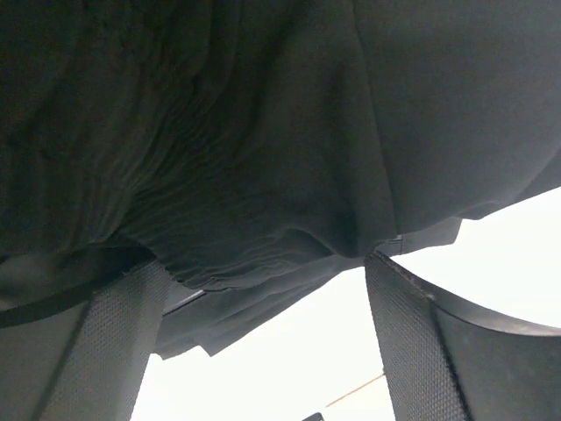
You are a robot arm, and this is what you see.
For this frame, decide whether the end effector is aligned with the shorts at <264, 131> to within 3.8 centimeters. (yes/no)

No

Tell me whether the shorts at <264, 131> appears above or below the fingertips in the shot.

Above

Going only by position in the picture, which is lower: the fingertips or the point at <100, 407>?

The point at <100, 407>

